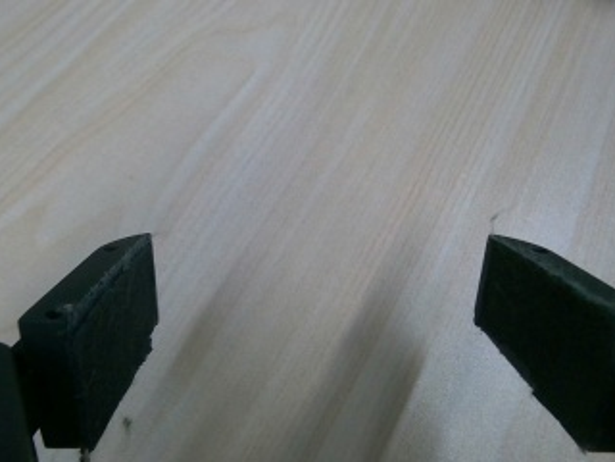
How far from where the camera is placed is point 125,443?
10.7 cm

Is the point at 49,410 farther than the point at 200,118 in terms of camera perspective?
No

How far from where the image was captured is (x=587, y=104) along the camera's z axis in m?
0.16

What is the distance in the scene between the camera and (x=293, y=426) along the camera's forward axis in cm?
11.2

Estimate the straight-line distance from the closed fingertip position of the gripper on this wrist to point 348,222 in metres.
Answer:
0.03

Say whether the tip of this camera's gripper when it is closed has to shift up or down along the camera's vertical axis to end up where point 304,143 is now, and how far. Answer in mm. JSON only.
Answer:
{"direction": "up", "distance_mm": 38}

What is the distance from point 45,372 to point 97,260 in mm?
23

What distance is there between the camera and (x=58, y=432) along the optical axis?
65 mm

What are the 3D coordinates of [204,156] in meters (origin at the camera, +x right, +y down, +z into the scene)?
(-0.035, -0.025, 0.140)

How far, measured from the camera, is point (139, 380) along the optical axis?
0.370 ft

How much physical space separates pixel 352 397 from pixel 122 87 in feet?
0.43

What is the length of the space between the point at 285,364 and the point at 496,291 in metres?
0.06

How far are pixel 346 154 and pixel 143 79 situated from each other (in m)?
0.08

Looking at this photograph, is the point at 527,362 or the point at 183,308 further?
the point at 183,308

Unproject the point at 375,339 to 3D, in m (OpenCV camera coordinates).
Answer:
(0.020, 0.032, 0.123)

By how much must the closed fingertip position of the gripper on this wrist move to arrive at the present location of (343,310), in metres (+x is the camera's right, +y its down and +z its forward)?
(0.008, 0.016, 0.011)

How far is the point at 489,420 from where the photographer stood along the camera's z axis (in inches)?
4.64

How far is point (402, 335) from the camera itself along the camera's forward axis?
0.12 meters

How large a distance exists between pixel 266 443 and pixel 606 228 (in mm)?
129

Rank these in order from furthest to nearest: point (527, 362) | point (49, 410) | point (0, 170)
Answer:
point (0, 170)
point (527, 362)
point (49, 410)

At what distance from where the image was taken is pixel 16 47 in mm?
151

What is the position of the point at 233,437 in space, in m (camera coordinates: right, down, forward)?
(-0.020, 0.055, 0.110)

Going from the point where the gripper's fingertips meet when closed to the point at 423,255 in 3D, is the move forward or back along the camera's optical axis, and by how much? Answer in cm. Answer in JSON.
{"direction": "forward", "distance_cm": 2.0}

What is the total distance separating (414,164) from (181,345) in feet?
0.32

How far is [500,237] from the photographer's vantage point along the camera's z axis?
9.2 cm

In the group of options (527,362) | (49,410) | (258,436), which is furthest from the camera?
(258,436)

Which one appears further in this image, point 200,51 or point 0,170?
point 200,51
